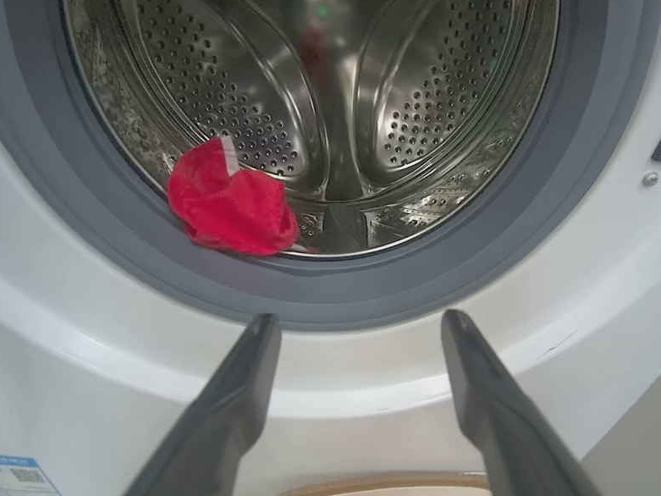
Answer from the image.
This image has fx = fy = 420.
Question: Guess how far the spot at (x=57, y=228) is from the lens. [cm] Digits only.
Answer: 25.9

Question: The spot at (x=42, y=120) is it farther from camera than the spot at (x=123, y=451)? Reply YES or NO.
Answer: NO.

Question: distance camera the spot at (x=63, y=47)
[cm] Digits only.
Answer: 24.9

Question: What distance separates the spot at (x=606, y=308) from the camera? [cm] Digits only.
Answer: 27.4

